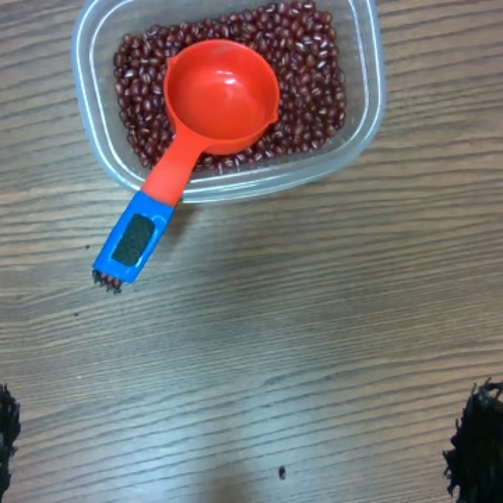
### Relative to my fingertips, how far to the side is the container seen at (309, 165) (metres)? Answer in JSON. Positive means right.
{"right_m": 0.035}

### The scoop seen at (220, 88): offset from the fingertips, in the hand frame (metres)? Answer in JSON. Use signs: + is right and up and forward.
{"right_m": -0.015, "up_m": 0.046, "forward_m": 0.215}

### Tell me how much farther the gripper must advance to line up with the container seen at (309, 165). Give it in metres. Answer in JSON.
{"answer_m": 0.171}

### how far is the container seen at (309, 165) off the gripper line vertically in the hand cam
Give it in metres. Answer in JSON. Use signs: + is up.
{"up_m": 0.010}

